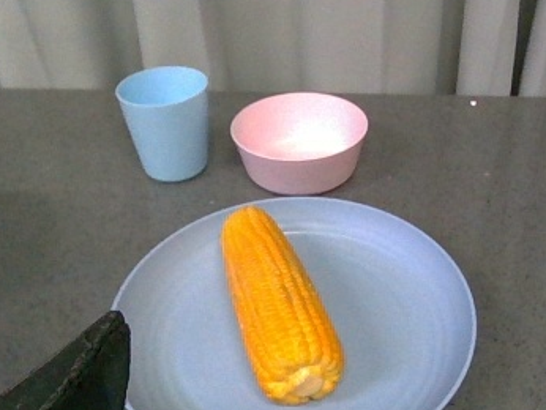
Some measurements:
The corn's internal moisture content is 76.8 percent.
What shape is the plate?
Round
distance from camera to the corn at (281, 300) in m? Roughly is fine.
0.37 m
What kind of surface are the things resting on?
They are resting on a dark grey, flat surface with pale curtains behind it.
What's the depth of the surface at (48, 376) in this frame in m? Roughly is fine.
0.09 m
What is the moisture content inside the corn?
76.8 percent
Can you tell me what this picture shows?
An ear of yellow corn lies on a pale blue plate, with a light blue cup and a pink bowl behind it and a dark gripper part at the lower left.
